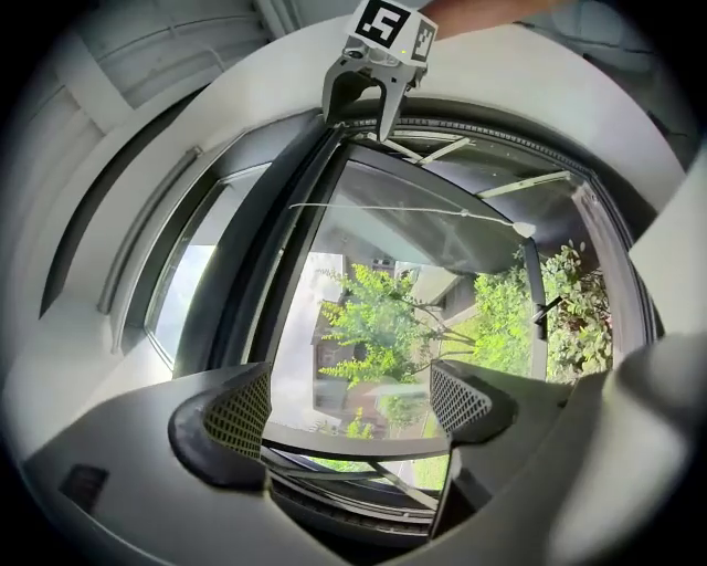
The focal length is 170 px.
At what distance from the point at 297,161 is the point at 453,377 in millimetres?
368

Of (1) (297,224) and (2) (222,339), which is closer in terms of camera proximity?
(2) (222,339)

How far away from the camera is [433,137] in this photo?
1.020 feet

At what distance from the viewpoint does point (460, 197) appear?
428mm

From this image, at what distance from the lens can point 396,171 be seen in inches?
16.56

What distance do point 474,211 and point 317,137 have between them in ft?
1.641

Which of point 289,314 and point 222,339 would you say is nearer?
point 222,339

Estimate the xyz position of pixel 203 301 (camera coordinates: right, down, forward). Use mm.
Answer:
(-195, 24, 171)

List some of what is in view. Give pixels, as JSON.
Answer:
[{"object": "thin pull cord", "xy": [420, 210]}]

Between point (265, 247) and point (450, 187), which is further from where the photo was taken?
point (450, 187)

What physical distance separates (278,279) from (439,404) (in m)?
0.253

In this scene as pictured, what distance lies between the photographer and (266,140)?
1.356 ft

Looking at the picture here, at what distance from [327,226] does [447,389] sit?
321 mm

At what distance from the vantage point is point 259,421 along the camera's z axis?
78 mm

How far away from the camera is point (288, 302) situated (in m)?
0.262

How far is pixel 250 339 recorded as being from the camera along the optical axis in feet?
0.658

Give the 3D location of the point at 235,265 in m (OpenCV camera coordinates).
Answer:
(-0.156, -0.022, 0.191)

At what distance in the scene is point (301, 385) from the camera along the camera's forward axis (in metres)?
0.245
